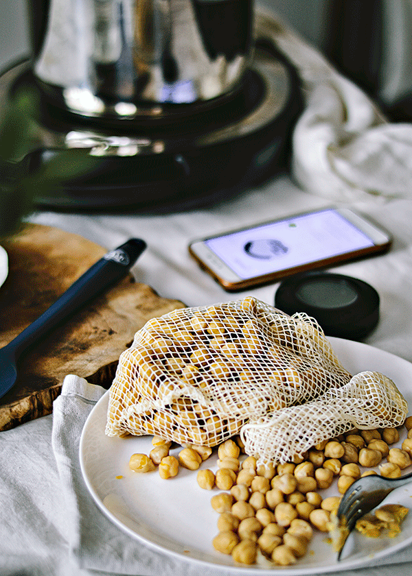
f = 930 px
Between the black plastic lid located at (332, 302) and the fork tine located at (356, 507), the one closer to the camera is the fork tine.
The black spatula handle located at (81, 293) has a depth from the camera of 24 in.
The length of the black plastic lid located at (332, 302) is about 3 in.
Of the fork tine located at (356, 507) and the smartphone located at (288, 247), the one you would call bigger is the smartphone.
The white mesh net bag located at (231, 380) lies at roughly 20 in from the camera.
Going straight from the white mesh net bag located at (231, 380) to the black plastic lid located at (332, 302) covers 5 in.
